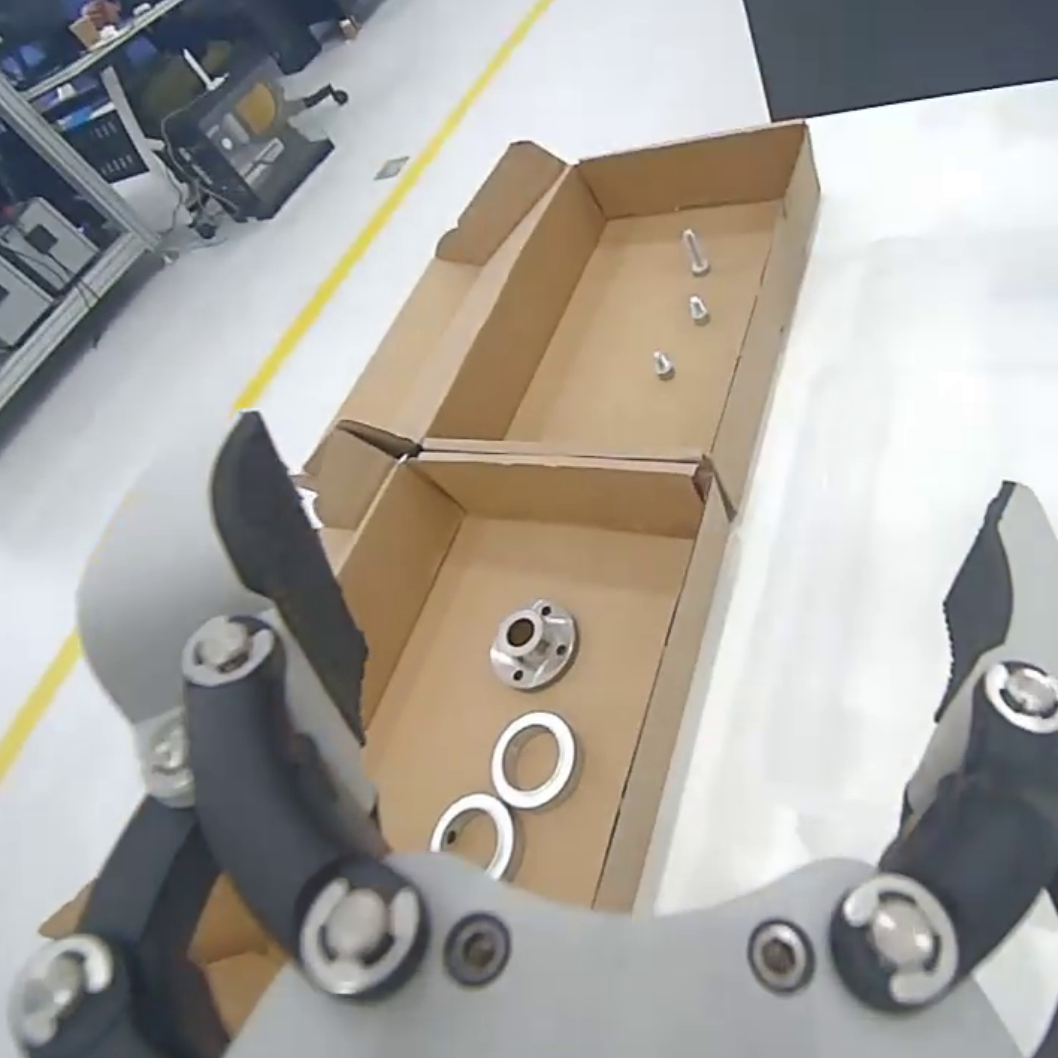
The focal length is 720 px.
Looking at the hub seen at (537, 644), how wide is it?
around 0.049 m

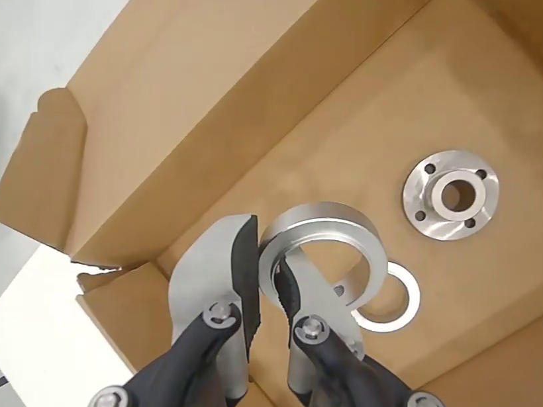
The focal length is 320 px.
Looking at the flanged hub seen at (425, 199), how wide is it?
around 0.057 m

